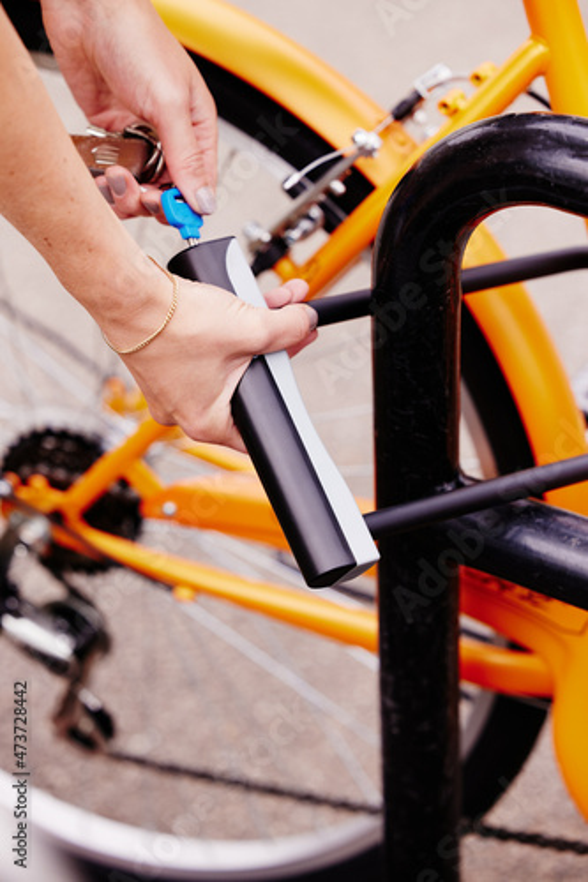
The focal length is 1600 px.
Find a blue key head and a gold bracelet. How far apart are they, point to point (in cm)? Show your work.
Blue key head: at (180, 214), depth ≈ 86.5 cm
Gold bracelet: at (161, 325), depth ≈ 80.7 cm
Offset in the image plane ≈ 6.5 cm
Depth offset = 86.5 − 80.7 = 5.8 cm
Straight-line distance = √(offset in the image plane² + depth offset²) = √(6.5² + 5.8²) = 8.7 cm
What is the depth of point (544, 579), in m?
0.860
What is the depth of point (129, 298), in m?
0.798
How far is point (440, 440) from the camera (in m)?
0.867
